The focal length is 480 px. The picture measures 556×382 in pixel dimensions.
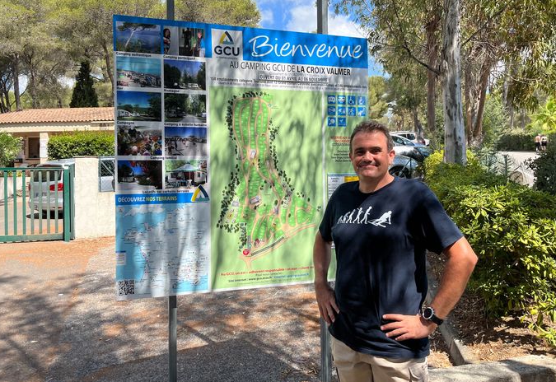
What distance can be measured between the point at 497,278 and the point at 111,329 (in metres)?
3.49

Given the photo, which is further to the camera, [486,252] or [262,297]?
[262,297]

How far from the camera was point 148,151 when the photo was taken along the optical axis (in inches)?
109

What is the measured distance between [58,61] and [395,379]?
143ft

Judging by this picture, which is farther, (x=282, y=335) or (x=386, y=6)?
(x=386, y=6)

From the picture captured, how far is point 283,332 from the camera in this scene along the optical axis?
4.45m

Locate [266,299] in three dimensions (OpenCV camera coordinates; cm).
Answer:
(-13, 124, 548)

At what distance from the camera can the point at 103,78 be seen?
44.8 meters

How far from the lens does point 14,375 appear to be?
3673mm

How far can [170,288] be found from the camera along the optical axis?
2.91 m

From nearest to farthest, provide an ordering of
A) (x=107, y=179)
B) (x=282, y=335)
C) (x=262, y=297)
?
(x=282, y=335) → (x=262, y=297) → (x=107, y=179)

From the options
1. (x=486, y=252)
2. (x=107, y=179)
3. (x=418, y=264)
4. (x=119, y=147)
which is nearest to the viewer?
(x=418, y=264)

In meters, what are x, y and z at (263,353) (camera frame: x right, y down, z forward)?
(-0.12, 1.36, 3.99)

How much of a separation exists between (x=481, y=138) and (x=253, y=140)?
1957 cm

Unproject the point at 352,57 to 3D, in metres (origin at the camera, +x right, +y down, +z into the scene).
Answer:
(0.51, -0.93, 3.31)

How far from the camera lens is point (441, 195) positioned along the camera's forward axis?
4.68 meters

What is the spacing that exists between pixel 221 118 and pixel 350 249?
4.34 ft

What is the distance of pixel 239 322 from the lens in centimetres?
475

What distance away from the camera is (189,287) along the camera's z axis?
9.77 ft

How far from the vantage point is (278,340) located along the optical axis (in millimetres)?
4260

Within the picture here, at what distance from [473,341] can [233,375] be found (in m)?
1.91

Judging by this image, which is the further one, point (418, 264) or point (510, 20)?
point (510, 20)

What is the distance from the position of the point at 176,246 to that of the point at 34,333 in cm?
256
